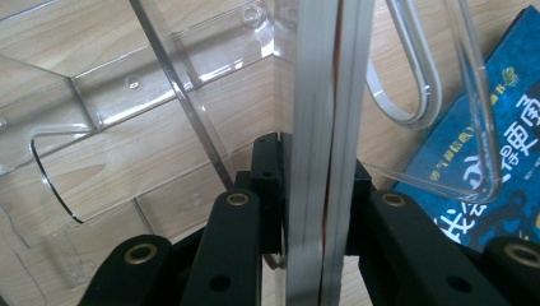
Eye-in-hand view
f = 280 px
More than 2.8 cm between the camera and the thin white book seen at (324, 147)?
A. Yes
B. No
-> A. Yes
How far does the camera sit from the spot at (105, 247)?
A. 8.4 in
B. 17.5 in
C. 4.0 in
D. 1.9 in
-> A. 8.4 in
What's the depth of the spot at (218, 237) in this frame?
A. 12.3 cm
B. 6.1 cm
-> B. 6.1 cm
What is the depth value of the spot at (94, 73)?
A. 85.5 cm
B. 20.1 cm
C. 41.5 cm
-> B. 20.1 cm
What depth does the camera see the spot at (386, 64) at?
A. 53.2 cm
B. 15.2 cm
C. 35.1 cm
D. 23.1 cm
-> D. 23.1 cm
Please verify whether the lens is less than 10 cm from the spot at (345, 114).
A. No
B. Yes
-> B. Yes
